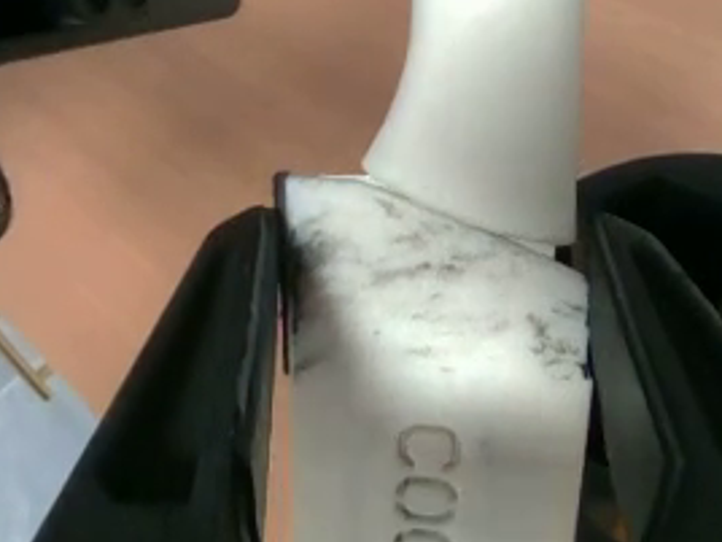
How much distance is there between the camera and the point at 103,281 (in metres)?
0.534

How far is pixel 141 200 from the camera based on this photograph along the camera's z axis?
0.569m

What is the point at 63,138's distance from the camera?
61.5 centimetres

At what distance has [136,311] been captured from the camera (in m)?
0.516

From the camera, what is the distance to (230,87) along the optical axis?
619 mm

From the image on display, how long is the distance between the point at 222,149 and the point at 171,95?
73mm

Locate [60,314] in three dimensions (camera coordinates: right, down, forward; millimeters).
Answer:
(-179, 25, 524)

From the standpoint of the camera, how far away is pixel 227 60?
0.635 m

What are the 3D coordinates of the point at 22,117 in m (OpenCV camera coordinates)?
(-0.246, -0.112, 0.635)

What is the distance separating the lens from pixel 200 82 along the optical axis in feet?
2.054

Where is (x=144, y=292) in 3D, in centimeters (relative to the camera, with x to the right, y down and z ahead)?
(-12.9, 1.2, 52.3)

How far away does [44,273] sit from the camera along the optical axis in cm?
54.4

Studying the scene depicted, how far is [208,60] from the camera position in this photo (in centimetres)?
63.8
